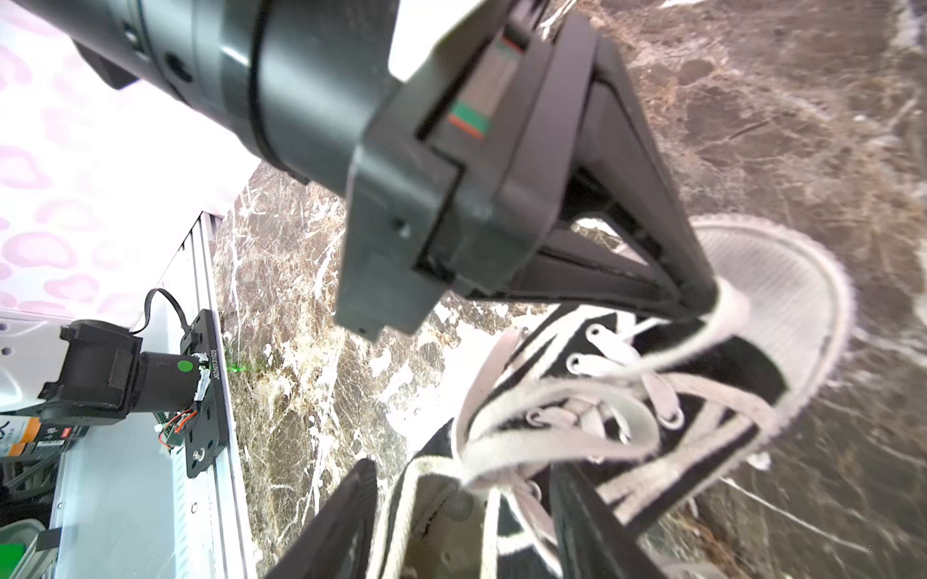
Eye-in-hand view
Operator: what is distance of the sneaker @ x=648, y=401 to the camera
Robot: 123 millimeters
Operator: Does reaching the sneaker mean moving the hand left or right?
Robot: right
